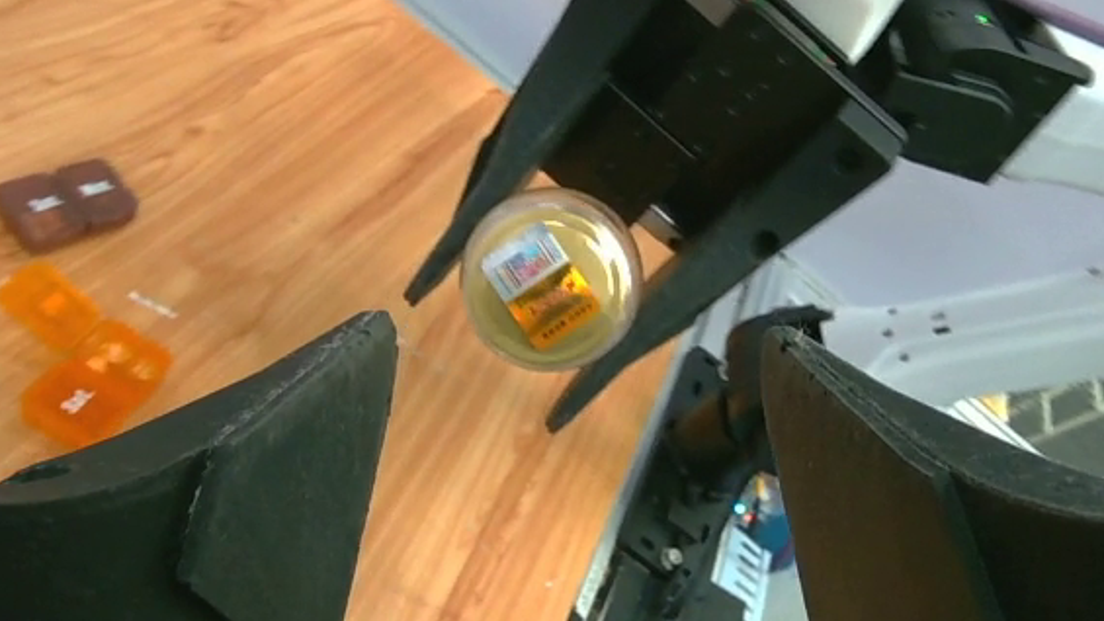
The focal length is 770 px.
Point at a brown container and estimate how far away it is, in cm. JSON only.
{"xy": [63, 202], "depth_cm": 39.8}
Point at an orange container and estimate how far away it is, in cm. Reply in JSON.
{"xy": [83, 354], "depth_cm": 36.1}
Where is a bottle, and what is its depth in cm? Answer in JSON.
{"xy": [552, 278], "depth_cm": 17.5}
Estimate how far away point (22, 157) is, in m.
0.422
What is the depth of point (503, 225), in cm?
17.8
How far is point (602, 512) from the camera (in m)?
0.496
